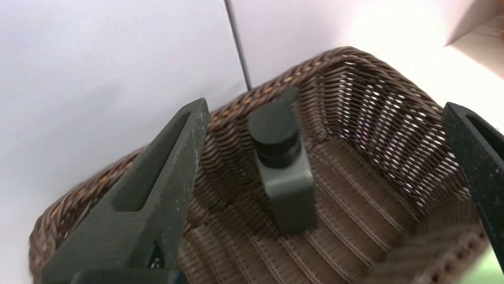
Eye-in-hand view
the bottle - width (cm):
3.5
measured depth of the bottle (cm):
21.6
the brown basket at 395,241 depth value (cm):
29.4
